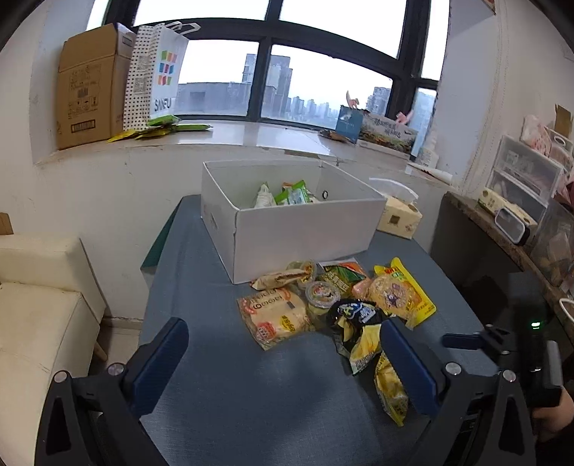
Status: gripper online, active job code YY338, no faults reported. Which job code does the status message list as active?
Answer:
YY338
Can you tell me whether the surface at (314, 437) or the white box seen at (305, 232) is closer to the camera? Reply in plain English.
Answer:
Between the surface at (314, 437) and the white box seen at (305, 232), the one that comes first in depth is the surface at (314, 437).
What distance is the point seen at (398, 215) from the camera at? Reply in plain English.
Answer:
From the look of it, the point seen at (398, 215) is 20.2 inches from the camera.
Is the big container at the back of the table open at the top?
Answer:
Yes, its top is open and some items show inside.
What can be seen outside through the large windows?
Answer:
Tall city buildings can be seen under a pale sky.
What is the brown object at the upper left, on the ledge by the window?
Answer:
It is a cardboard box.
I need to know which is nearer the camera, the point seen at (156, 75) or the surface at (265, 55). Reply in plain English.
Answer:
Between the surface at (265, 55) and the point seen at (156, 75), the nearer to the camera turns out to be the point seen at (156, 75).
